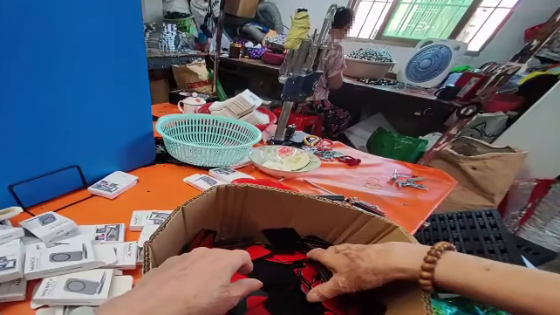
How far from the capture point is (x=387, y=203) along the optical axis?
799 millimetres

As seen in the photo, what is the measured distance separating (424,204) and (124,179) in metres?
0.81

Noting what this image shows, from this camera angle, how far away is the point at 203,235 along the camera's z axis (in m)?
0.36

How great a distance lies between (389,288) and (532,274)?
4.56 inches

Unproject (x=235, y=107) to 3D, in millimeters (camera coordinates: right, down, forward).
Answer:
(-159, -223, 1037)

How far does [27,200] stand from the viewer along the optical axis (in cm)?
48.5

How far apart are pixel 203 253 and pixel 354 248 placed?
15.8 cm

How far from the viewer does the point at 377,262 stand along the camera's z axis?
23.6 centimetres

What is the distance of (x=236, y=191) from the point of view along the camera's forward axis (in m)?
0.37

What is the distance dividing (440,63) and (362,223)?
8.416ft

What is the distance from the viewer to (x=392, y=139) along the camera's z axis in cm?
191.4

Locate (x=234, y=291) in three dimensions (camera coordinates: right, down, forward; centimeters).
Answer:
(-3.1, 13.2, 18.3)

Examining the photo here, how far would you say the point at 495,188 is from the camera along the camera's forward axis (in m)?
1.64

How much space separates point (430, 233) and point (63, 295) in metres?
1.24

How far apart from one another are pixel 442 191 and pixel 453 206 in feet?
2.89

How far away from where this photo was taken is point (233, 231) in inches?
17.09

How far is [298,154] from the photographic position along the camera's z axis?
0.89 m

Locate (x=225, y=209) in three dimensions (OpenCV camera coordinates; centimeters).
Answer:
(-7.8, 9.9, 39.4)
